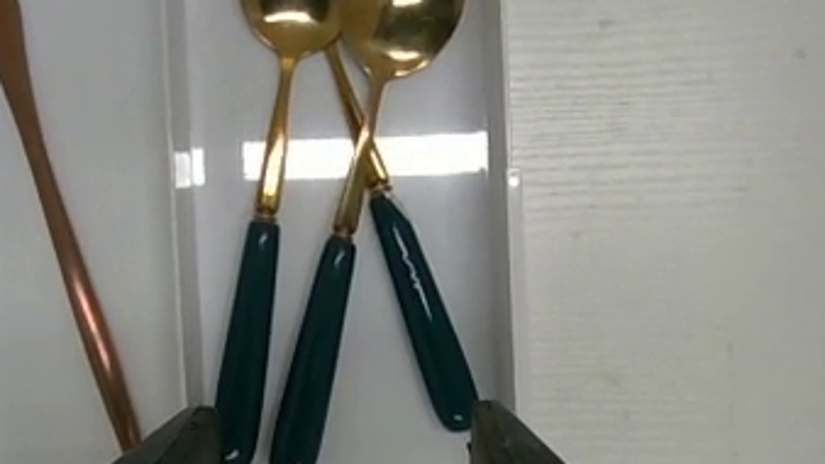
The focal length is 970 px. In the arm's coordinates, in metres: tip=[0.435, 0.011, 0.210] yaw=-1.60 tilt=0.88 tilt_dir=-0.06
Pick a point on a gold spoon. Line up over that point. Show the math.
Gold spoon: at (403, 1)
Where the gripper would land: (349, 359)
Error right in the image: about 0.018 m
Error up in the image: about 0.111 m
Image right, in the arm's axes = (cos(yaw), sin(yaw)) = (cos(-1.60), sin(-1.60)) = (-0.029, -1.000)
Image up, in the arm's axes = (-sin(yaw), cos(yaw)) = (1.000, -0.029)
Move = error right * image right + error up * image up = 0.018 * (-0.029, -1.000) + 0.111 * (1.000, -0.029) = (0.110, -0.021) m
New position = tip + move = (0.435, 0.011) + (0.110, -0.021) = (0.545, -0.010) m
Distance to move = sqrt(0.110^2 + (-0.021)^2) = 0.112 m
Lined up already (within 0.02 m)? 0.112 >= 0.02, so no
